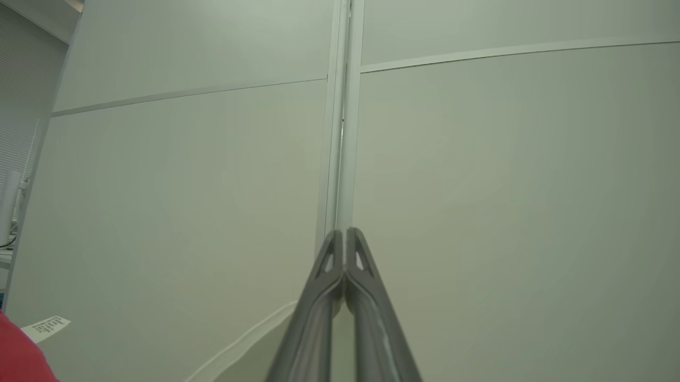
The camera sees the spot at pixel <92, 182> at a depth of 65 centimeters.
In this image, the depth of the spot at pixel <603, 327> is roughly 34 centimeters.
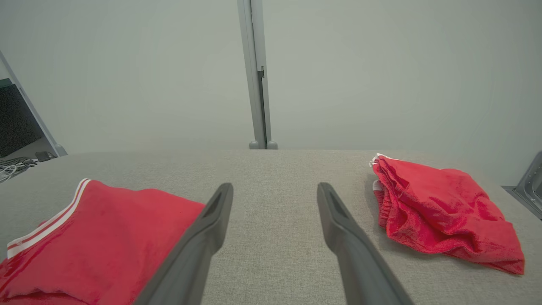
The camera sees the spot at pixel <77, 212> at a depth of 29 centimeters.
In this image, the depth of the spot at pixel <459, 248> is roughly 21 centimeters.
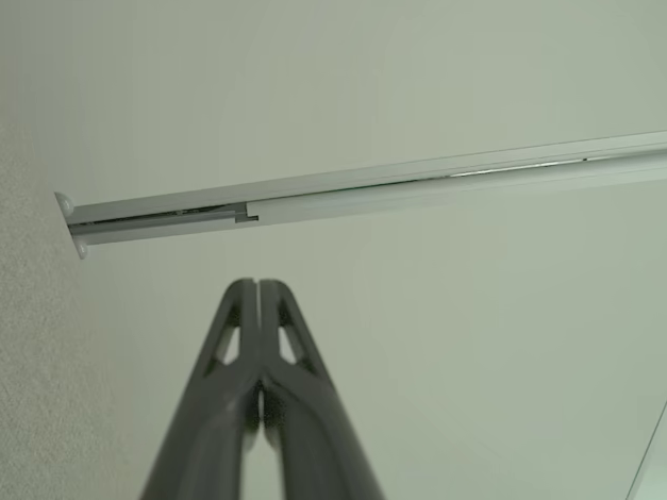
The camera sees the spot at pixel <644, 207> at a depth of 87 centimeters.
In this image, the depth of the spot at pixel <417, 422> is roughly 104 centimeters.
